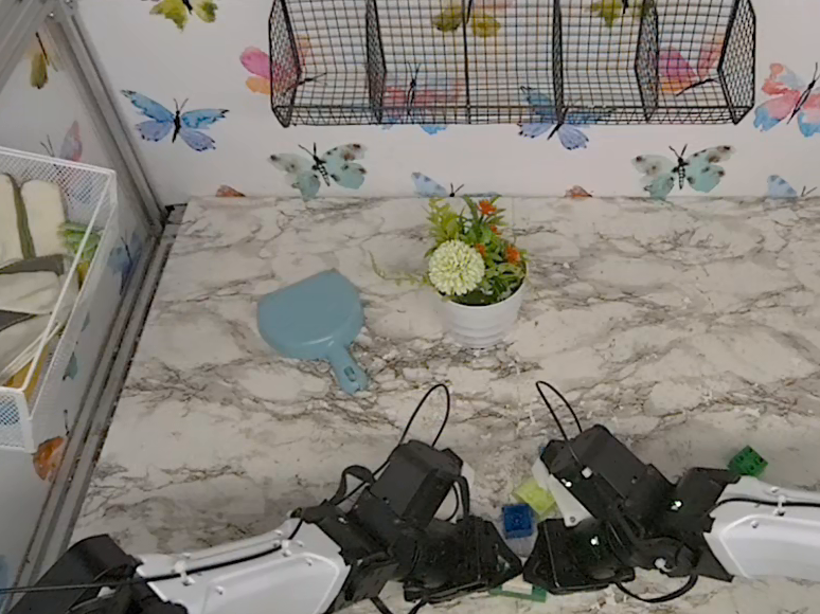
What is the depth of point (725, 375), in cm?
105.4
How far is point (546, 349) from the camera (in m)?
1.08
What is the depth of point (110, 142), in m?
1.12
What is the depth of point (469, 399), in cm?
102.6
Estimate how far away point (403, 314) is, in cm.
111.5
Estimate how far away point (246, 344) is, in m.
1.08
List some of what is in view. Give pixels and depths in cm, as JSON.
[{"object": "white plant pot", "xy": [477, 325], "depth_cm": 103.4}, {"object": "white wire basket", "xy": [15, 248], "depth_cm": 79.4}, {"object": "grey white work glove", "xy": [3, 280], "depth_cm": 76.7}, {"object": "artificial green plant", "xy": [469, 258], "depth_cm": 93.3}]
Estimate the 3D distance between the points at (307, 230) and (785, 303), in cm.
71.1
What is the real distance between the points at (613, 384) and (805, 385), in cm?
25.0
